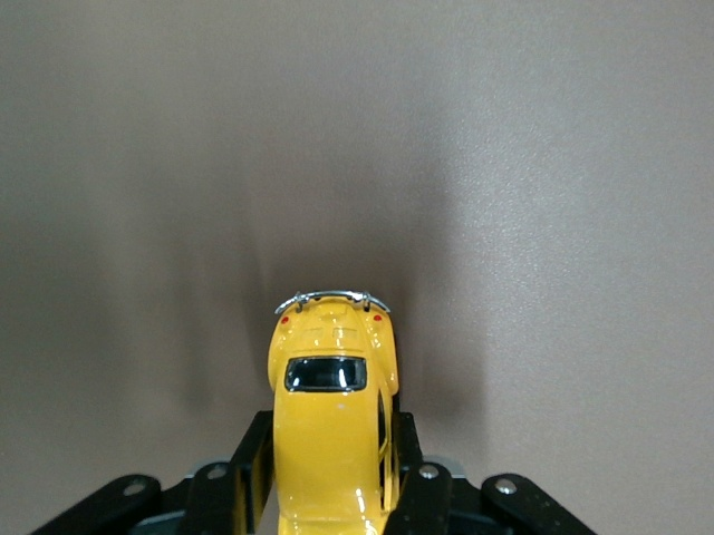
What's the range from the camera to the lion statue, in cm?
Not in view.
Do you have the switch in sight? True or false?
False.
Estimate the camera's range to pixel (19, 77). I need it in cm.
15.4
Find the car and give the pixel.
(331, 435)
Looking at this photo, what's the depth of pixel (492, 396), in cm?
15.3
